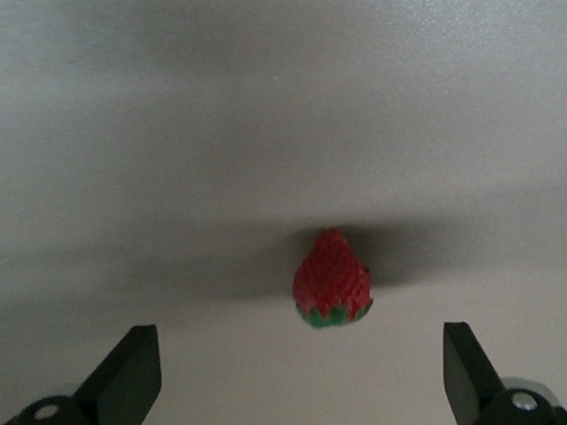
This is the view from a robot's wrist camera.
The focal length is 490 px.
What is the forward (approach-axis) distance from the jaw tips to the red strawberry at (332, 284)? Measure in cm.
1.8

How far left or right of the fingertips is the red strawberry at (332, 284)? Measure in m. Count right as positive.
+0.010

